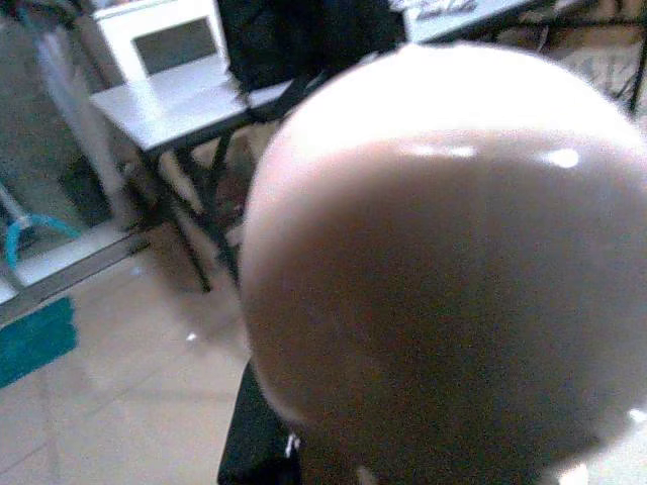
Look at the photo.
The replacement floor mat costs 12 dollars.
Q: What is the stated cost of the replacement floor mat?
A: The stated cost of the replacement floor mat is 12 dollars.
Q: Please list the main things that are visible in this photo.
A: Rounded pale object, table, dark bag-like item, teal mat, tiled floor
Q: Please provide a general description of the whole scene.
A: The photo shows an indoor space with a shiny tiled floor and a light-topped table on dark legs. A smooth, rounded, pale object fills much of the foreground, and a dark item that resembles a bag is near the table. A teal mat lies on the floor at the left, and the image is somewhat blurry.
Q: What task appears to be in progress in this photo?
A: No specific task can be clearly determined, as a rounded object close to the camera blocks much of the view.
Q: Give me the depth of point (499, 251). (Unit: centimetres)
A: around 4.5 centimeters
